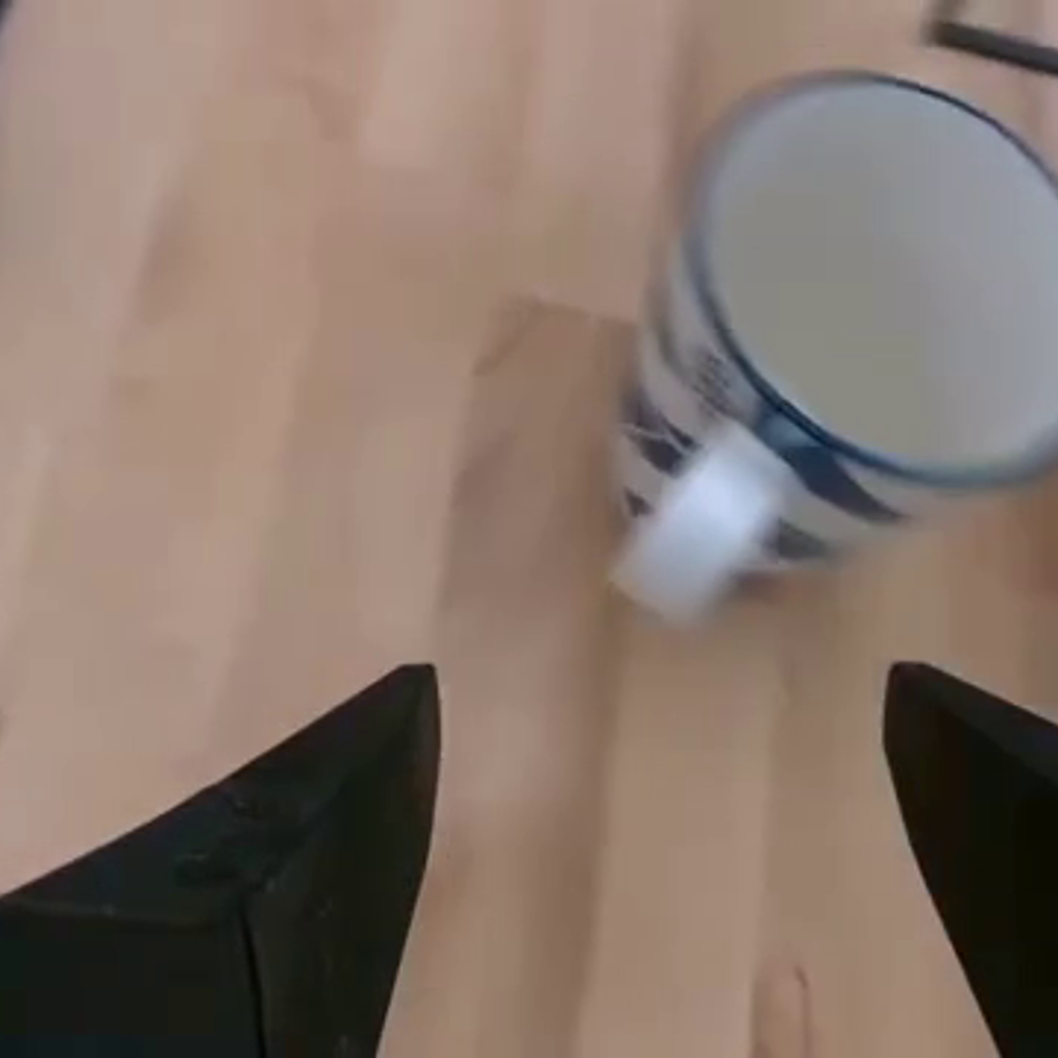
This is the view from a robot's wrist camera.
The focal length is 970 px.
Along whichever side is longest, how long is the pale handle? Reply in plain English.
It's 0.035 meters long.
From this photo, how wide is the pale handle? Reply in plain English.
Somewhere near 0.019 meters.
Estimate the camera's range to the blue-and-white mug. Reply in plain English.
I'd estimate 0.174 meters.
